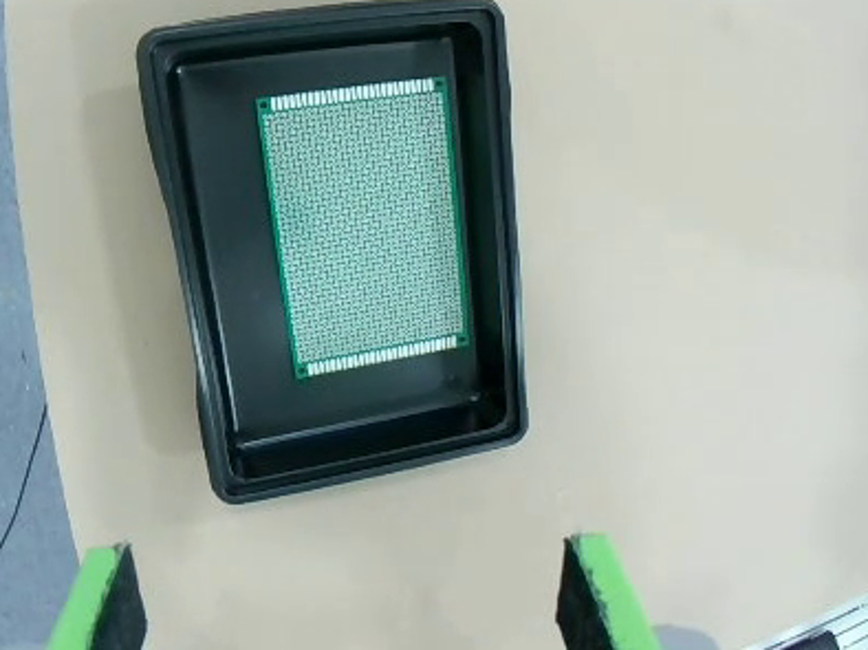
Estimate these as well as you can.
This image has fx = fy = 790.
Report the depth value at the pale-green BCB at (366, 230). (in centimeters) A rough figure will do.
33 centimeters.
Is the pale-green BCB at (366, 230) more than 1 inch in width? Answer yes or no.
Yes.
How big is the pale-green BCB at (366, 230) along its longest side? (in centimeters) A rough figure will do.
12 centimeters.
